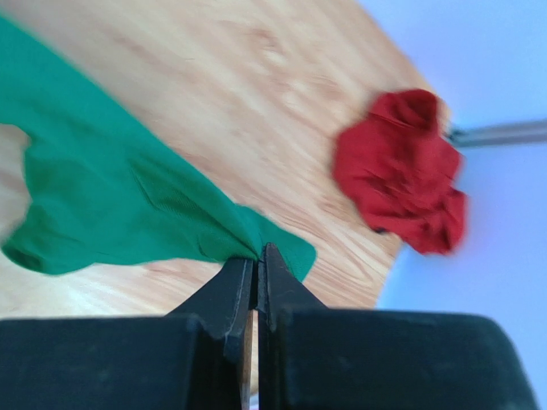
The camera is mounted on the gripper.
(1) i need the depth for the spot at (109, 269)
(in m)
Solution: 0.37 meters.
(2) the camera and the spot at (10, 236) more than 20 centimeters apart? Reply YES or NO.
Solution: YES.
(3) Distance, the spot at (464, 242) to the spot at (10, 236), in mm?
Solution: 617 millimeters.
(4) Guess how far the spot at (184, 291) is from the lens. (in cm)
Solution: 41 centimeters.
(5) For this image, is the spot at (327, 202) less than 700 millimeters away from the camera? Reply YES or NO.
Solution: YES.
